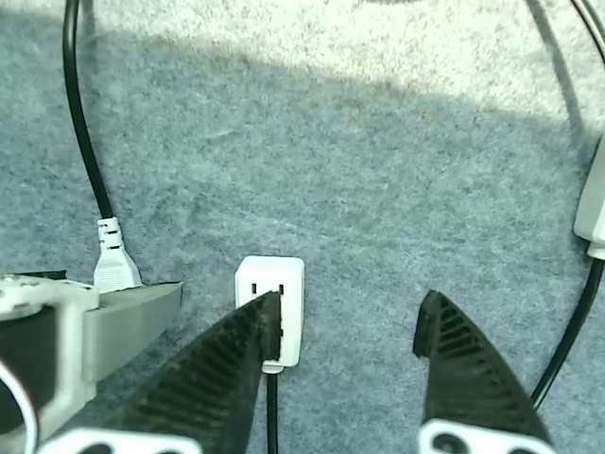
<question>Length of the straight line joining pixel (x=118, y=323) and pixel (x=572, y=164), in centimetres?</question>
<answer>20.4 centimetres</answer>
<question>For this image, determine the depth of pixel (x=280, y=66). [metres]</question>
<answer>0.193 metres</answer>
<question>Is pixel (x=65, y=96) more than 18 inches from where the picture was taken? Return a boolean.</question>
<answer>false</answer>
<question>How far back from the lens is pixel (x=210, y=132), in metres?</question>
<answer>0.198 metres</answer>
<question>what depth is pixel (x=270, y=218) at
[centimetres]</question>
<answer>20.4 centimetres</answer>
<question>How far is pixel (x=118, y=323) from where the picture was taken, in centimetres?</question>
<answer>15.1 centimetres</answer>
